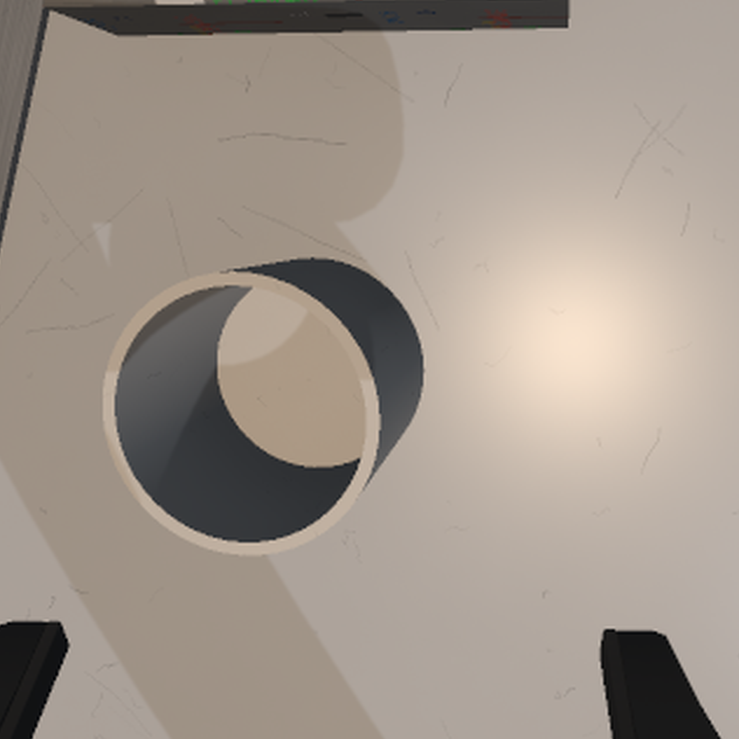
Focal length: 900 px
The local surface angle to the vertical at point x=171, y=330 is 0°.
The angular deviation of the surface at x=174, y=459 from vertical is 0°.
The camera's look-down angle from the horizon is 74°.
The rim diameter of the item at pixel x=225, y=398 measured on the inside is 59 mm.
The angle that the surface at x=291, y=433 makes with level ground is 0°.
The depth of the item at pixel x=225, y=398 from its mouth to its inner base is 60 mm.
